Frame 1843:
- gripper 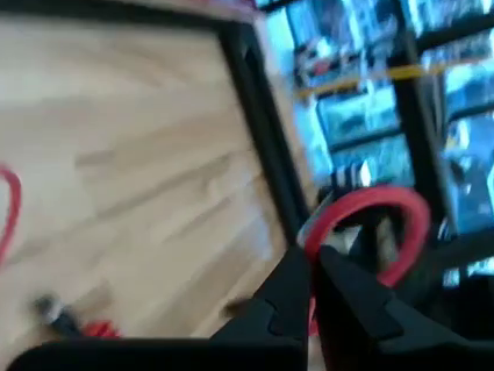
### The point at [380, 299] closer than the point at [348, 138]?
Yes.

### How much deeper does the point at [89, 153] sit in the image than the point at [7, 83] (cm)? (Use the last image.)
4.1 centimetres.

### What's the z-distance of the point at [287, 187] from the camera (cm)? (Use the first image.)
52.6 centimetres.

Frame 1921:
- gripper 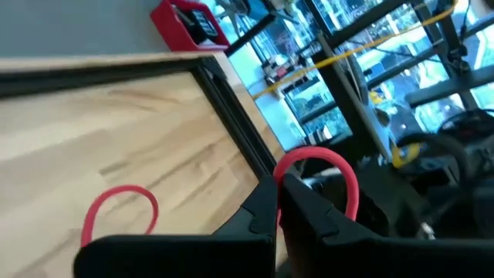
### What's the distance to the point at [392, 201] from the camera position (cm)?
17.6 centimetres.

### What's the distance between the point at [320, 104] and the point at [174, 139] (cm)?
295.8 centimetres.

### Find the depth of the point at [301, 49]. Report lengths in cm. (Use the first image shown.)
301.4 centimetres.

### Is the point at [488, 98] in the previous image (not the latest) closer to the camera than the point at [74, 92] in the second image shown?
No.

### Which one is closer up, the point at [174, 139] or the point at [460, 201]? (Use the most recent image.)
The point at [460, 201].

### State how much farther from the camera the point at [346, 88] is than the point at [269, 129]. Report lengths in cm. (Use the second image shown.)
13.0 centimetres.

